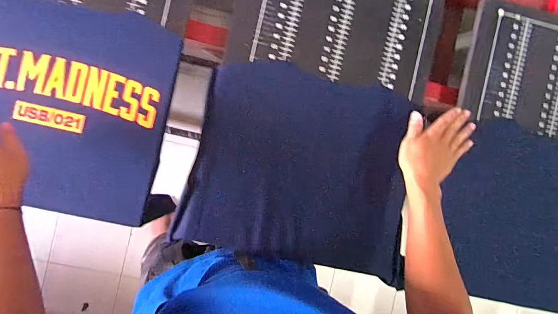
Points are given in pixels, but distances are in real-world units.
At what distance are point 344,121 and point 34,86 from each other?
57.6 centimetres

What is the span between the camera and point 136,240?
1540 mm

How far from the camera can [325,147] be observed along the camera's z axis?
651mm

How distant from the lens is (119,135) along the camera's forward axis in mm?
602

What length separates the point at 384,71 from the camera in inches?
25.77

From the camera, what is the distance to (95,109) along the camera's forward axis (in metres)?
0.607

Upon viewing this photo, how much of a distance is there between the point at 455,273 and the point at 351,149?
10.76 inches

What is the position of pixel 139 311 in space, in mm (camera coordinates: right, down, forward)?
(-240, 265, 570)

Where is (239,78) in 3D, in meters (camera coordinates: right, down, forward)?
(-0.076, -0.149, 0.628)

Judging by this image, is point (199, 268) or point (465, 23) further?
point (465, 23)

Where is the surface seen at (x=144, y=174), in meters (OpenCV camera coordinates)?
(-0.247, 0.032, 0.610)

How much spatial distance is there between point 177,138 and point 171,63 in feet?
2.516

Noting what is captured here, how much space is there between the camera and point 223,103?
2.045 feet

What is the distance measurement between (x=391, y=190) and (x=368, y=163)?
0.233 ft

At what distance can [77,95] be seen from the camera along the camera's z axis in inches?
23.92

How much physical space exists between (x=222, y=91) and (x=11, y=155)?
0.341 metres

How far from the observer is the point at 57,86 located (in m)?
0.608

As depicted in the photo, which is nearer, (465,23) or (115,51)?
(115,51)

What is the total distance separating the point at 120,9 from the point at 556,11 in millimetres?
912

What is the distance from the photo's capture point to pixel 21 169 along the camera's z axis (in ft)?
1.604

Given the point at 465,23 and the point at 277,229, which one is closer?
the point at 277,229
